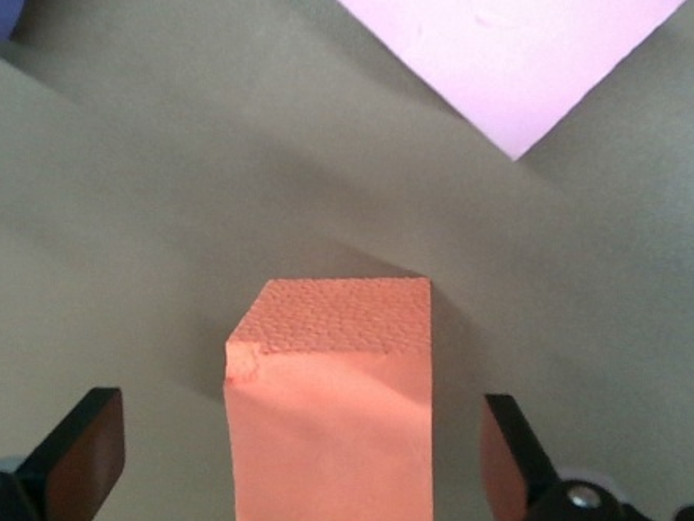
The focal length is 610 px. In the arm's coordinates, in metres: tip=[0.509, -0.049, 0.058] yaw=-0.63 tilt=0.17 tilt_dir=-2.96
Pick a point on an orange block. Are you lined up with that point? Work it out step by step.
Orange block: at (335, 407)
Going straight down, the gripper lands at: (306, 411)
Error right in the image: about 0.008 m
Error up in the image: about 0.002 m
Image right, in the arm's axes = (cos(yaw), sin(yaw)) = (cos(-0.63), sin(-0.63)) = (0.808, -0.589)
Image up, in the arm's axes = (-sin(yaw), cos(yaw)) = (0.589, 0.808)
Move = error right * image right + error up * image up = 0.008 * (0.808, -0.589) + 0.002 * (0.589, 0.808) = (0.008, -0.003) m
Target = tip + move = (0.509, -0.049) + (0.008, -0.003) = (0.517, -0.052) m
Length of the move = sqrt(0.008^2 + (-0.003)^2) = 0.009 m
Lined up (within 0.02 m)? 0.009 < 0.02, so yes
